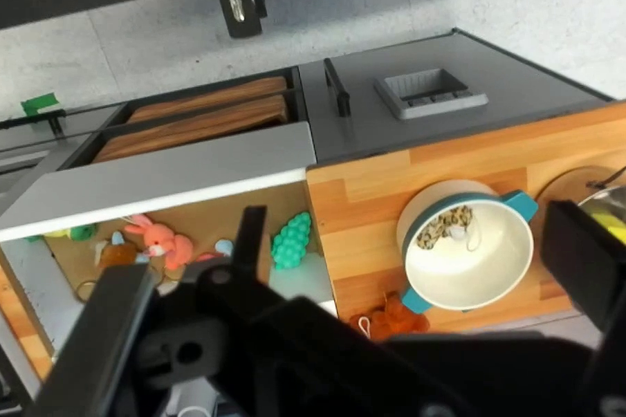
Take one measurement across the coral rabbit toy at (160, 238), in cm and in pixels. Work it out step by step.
Actual size ≈ 3.9 cm
Edge pixels: (149, 256), (168, 227)
Size in the image = √((168 − 149)² + (256 − 227)²) = 35 px
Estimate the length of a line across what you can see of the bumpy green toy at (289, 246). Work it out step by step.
Actual size ≈ 6.4 cm
Edge pixels: (287, 268), (293, 217)
Size in the image = √((293 − 287)² + (268 − 217)²) = 51 px
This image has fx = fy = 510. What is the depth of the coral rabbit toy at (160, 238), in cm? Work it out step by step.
Depth = focal length × actual size / size in the image = 510 × 3.9 / 35 = 56.8 cm
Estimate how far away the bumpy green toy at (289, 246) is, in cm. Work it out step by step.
Depth = focal length × actual size / size in the image = 510 × 6.4 / 51 = 64.0 cm
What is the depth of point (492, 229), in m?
0.484
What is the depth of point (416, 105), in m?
0.568
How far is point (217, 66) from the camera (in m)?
0.984
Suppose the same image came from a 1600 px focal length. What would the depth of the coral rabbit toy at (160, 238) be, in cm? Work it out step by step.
Depth = focal length × actual size / size in the image = 1600 × 3.9 / 35 = 178.3 cm
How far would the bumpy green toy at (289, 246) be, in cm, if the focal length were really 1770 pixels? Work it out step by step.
Depth = focal length × actual size / size in the image = 1770 × 6.4 / 51 = 222.1 cm
